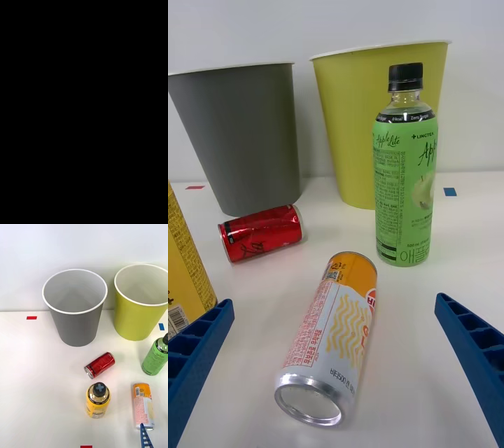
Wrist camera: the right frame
the slim orange-and-pink metal can at pixel <333, 335> est. width = 5.2cm.
physical length of the slim orange-and-pink metal can at pixel <333, 335> = 13.9cm.
the slim orange-and-pink metal can at pixel <333, 335> depth value = 18.8cm.
